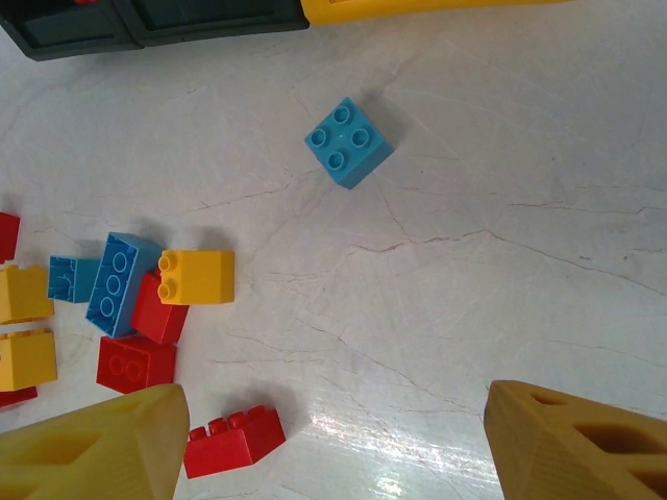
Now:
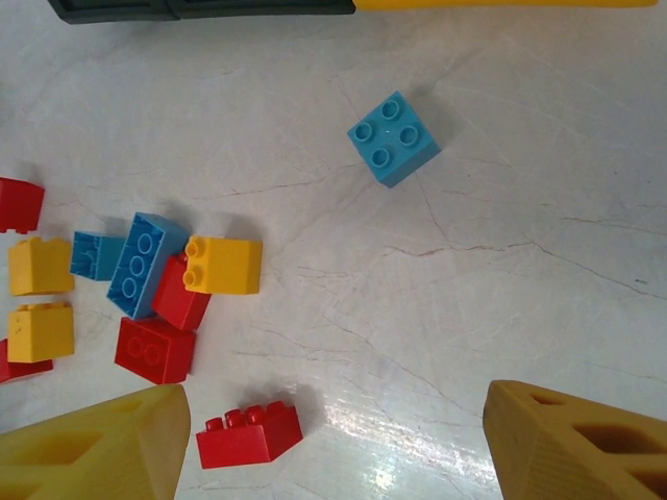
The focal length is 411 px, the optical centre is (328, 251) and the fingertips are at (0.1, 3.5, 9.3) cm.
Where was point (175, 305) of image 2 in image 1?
[153, 320]
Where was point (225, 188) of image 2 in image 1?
[195, 202]
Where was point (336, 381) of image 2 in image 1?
[313, 381]
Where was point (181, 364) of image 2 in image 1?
[163, 377]
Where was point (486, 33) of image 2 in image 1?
[426, 38]
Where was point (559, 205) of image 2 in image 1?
[505, 193]
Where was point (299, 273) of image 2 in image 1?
[271, 278]
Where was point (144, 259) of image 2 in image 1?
[120, 278]
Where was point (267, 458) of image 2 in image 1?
[250, 461]
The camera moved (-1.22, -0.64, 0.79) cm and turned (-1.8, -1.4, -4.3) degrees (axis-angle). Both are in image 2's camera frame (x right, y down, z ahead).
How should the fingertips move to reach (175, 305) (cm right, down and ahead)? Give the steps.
Match in image 1: (153, 320)
Lens distortion: small
With the camera's turn undone = (153, 320) rotated by (1.8, 1.4, 4.3) degrees = (161, 293)
Parallax in x = 161 − 175 = -14 px
Pixels from centre = 161 − 328 = -167 px
Depth = (focal length × move right − pixels from centre × move ahead) / parallax = (411 × (-1.22) − (-167) × 0.79) / (-14) = (-501.42 − (-131.93)) / (-14) = -369.49 / (-14) = 26.4 cm
Right of the camera = (x − centre x) × depth / focal length = (175 − 328) × 26.4 / 411 = -9.8 cm
Down from the camera = (y − centre y) × depth / focal length = (305 − 251) × 26.4 / 411 = 3.5 cm
Offset = (right, down, depth) − fingertips = (-9.8, 3.5, 26.4) − (0.1, 3.5, 9.3) = (-9.9, 0.0, 17.1) cm
Would closing now pinch that exact spot? no
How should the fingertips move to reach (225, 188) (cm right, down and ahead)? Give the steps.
Match in image 1: (195, 202)
Lens distortion: small
With the camera's turn undone = (195, 202) rotated by (1.8, 1.4, 4.3) degrees = (210, 180)
Parallax in x = 210 − 225 = -15 px
Pixels from centre = 210 − 328 = -118 px
Depth = (focal length × move right − pixels from centre × move ahead) / parallax = (411 × (-1.22) − (-118) × 0.79) / (-15) = (-501.42 − (-93.22)) / (-15) = -408.2 / (-15) = 27.2 cm
Right of the camera = (x − centre x) × depth / focal length = (225 − 328) × 27.2 / 411 = -6.8 cm
Down from the camera = (y − centre y) × depth / focal length = (188 − 251) × 27.2 / 411 = -4.2 cm
Offset = (right, down, depth) − fingertips = (-6.8, -4.2, 27.2) − (0.1, 3.5, 9.3) = (-6.9, -7.7, 17.9) cm
Would closing now pinch that exact spot? no
